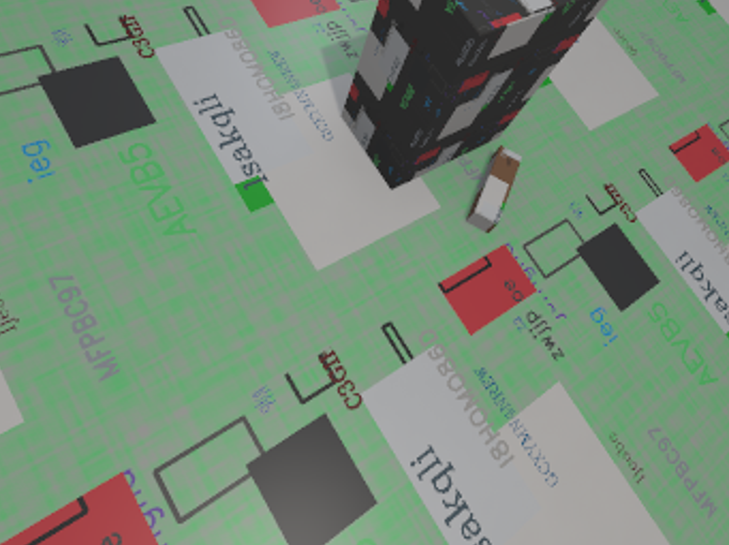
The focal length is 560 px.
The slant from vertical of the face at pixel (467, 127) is 0 degrees.
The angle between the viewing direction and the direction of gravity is 24 degrees.
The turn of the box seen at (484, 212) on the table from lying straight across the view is 66 degrees.
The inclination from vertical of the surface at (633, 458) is 90 degrees.
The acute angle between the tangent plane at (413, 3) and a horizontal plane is 90 degrees.
